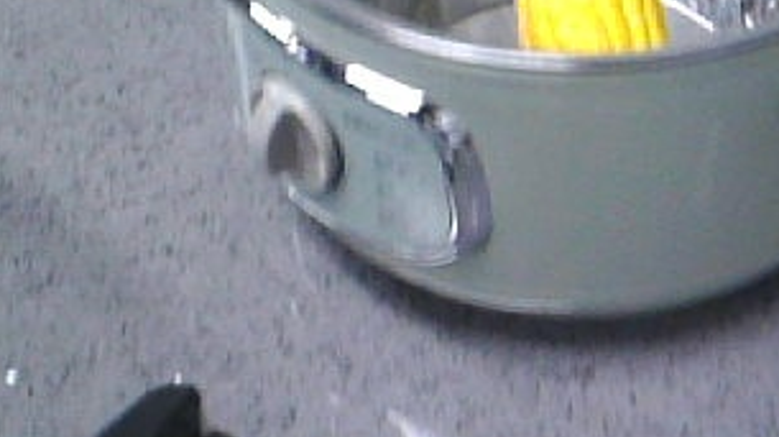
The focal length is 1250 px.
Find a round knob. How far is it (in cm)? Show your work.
Location: (294, 139)
Endpoints: (255, 94), (334, 189)
Apparent span = √((334 − 255)² + (189 − 94)²) = 124 px
Real span ≈ 3.6 cm
Depth = focal length × real span ÷ apparent span = 1250 × 3.6 ÷ 124 = 36.3 cm
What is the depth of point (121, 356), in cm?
43.0
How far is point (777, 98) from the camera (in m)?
0.351
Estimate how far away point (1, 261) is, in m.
0.460
